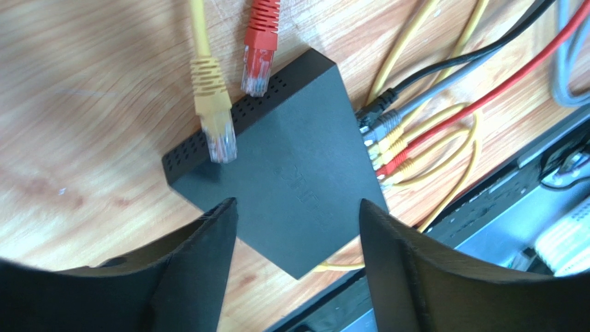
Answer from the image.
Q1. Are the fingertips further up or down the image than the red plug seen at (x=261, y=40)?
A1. Down.

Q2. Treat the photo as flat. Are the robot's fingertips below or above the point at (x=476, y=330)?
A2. Above.

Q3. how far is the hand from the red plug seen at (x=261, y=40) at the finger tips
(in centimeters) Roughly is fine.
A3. Roughly 8 cm.

